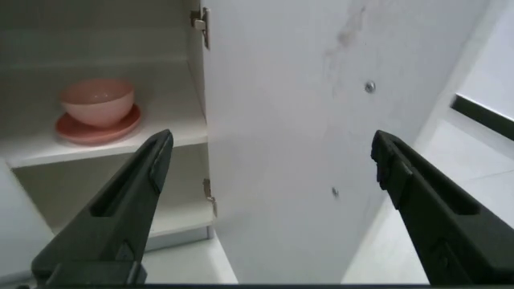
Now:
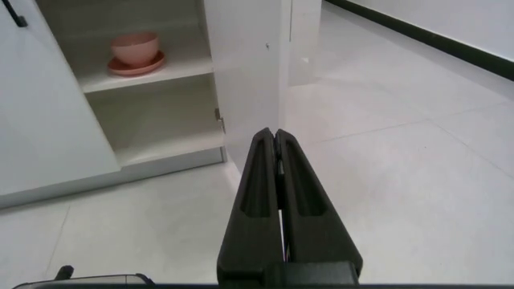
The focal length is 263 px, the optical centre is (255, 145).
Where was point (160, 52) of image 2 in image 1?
[135, 107]
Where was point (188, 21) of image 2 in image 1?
[176, 57]
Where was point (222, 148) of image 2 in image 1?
[208, 226]
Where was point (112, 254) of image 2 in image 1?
out of view
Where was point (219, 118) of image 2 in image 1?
[210, 196]
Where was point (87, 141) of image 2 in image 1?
[15, 229]
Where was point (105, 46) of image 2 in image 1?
[62, 85]
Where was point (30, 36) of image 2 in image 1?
out of view
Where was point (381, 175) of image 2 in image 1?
[405, 266]
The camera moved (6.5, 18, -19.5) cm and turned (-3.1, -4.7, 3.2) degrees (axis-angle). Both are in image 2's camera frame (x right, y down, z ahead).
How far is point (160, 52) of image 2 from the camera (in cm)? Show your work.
Same point in image 1: (135, 107)
Lens distortion: small
Without the rotation = (135, 107) rotated by (3.1, 4.7, -3.2) degrees = (157, 100)
Disparity in y = 100 - 52 = 48 px
Pixels from centre = 100 - 145 = -45 px
Depth = (focal length * move down - pixels from centre * move ahead) / disparity = (263 * 18 - (-45) * (-19.5)) / 48 = (4734 - 877.5) / 48 = 3856.5 / 48 = 80.3 cm
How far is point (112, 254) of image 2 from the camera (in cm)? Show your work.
Same point in image 1: out of view, so can't triangulate
Depth by eye ≈ 76.3 cm
